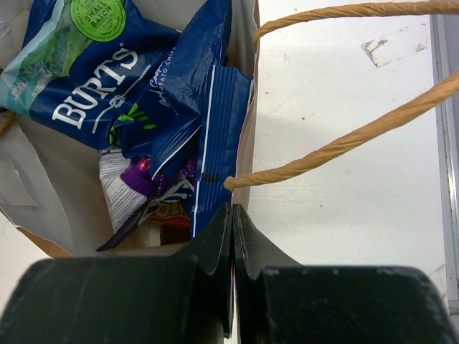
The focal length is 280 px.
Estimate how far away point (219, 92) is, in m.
0.137
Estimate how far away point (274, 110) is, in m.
0.409
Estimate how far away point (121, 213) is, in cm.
20.6
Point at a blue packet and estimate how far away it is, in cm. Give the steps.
Pixel: (228, 87)
Endpoints: (199, 151), (236, 155)
Span in the image = √((236 - 199)² + (155 - 151)²) = 37 px
Physical span ≈ 1.9 cm
Distance from the camera = focal length × physical span / span in the image = 280 × 1.9 / 37 = 14.4 cm
